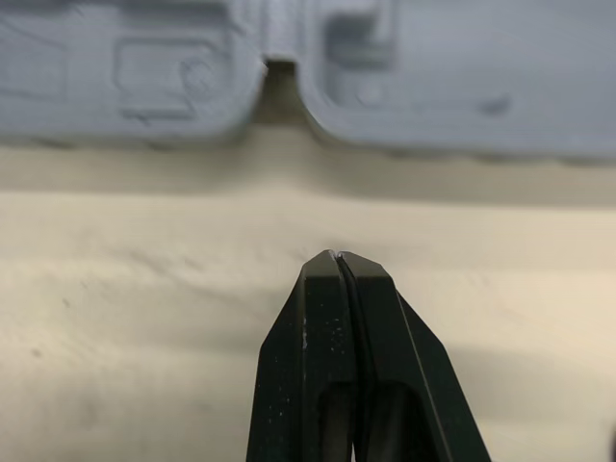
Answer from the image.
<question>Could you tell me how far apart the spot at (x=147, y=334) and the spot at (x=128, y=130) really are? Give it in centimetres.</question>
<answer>~6.3 centimeters</answer>
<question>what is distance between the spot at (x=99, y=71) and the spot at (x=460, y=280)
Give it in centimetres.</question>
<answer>~13.1 centimeters</answer>
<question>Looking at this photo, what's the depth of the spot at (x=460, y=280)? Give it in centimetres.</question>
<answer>~12.4 centimeters</answer>
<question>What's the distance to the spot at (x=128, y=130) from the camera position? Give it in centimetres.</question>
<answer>~9.4 centimeters</answer>
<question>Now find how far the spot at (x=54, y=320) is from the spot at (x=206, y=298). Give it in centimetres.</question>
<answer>~4.8 centimeters</answer>
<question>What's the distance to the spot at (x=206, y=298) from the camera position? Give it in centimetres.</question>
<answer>~12.0 centimeters</answer>
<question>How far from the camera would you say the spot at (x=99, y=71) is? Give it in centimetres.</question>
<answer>~11.3 centimeters</answer>
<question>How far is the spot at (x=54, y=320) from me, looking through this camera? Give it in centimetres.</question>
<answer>~11.8 centimeters</answer>
